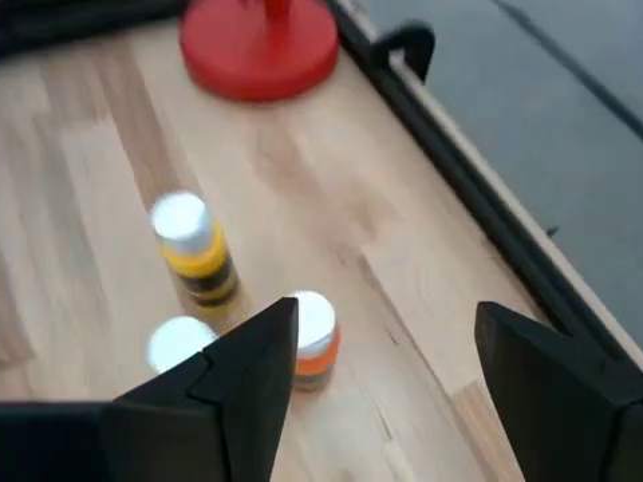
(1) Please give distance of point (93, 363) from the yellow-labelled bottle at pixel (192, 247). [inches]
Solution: Approx. 4.8in
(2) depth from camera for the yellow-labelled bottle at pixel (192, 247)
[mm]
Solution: Approx. 228mm
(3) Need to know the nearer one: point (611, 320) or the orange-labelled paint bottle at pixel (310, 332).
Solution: The orange-labelled paint bottle at pixel (310, 332)
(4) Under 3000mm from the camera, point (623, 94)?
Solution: Yes
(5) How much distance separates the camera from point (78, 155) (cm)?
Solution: Approx. 36.6cm
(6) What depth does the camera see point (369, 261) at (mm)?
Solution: Approx. 322mm
